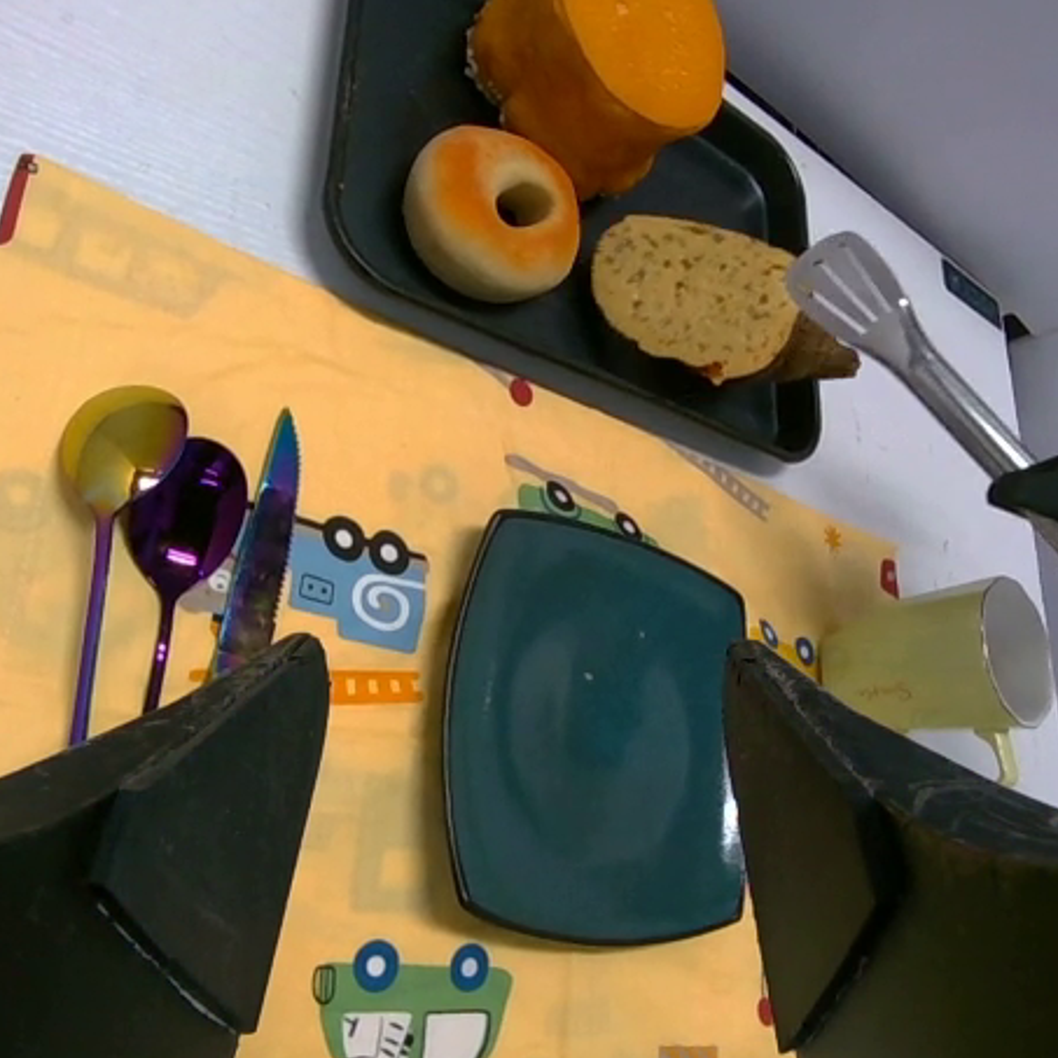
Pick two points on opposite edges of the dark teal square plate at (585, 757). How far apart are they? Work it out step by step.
Real span ≈ 18.5 cm
Edges: (593, 526), (593, 944)
Apparent span = 944 − 526 = 418 px
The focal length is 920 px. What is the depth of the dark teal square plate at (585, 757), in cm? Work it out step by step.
Depth = focal length × real span / apparent span = 920 × 18.5 / 418 = 40.7 cm
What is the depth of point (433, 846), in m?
0.372
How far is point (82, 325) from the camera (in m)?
0.327
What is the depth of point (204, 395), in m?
0.350
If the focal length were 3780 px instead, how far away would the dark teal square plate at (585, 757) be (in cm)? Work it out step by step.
Depth = focal length × real span / apparent span = 3780 × 18.5 / 418 = 167.3 cm
